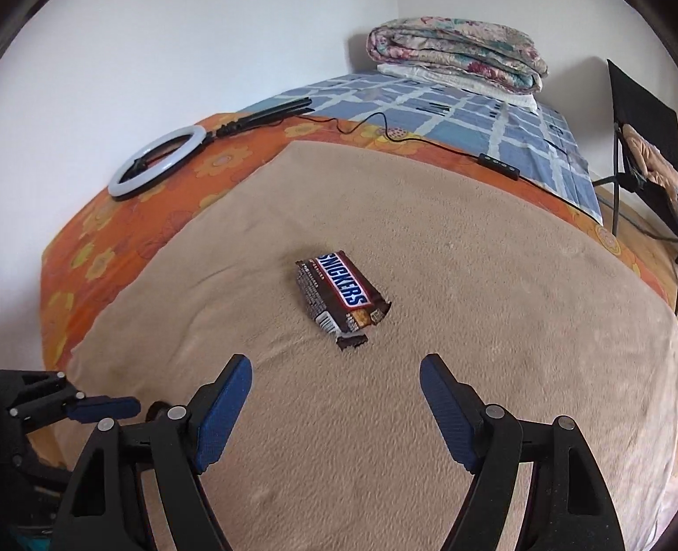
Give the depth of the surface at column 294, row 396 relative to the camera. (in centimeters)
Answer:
15.5 centimeters, roughly.
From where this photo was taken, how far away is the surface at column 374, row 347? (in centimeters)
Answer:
Roughly 17.3 centimeters.
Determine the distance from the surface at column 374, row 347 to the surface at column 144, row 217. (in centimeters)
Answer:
Best guess: 37.0 centimeters.
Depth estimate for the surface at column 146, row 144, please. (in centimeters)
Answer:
It's about 51.2 centimeters away.
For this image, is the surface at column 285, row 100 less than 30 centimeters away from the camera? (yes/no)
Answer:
No.
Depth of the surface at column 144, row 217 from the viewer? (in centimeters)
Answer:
Maybe 31.9 centimeters.
